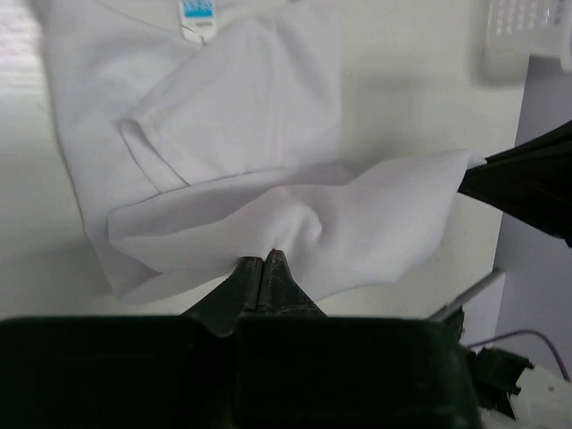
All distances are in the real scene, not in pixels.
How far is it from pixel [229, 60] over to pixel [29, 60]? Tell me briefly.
The Euclidean distance from pixel [229, 60] to pixel [29, 60] measures 5.0 inches.
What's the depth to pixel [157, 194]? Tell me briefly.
The depth of pixel [157, 194] is 10.0 inches.
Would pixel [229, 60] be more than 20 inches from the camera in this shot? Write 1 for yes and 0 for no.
0
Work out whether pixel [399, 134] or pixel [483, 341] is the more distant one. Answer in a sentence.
Of pixel [399, 134] and pixel [483, 341], the one sitting further away is pixel [483, 341].
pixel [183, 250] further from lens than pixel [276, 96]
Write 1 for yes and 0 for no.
0
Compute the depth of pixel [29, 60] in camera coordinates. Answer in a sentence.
The distance from the camera to pixel [29, 60] comes out to 7.6 inches.
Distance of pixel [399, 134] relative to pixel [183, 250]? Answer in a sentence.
The actual distance between pixel [183, 250] and pixel [399, 134] is close to 12.6 inches.
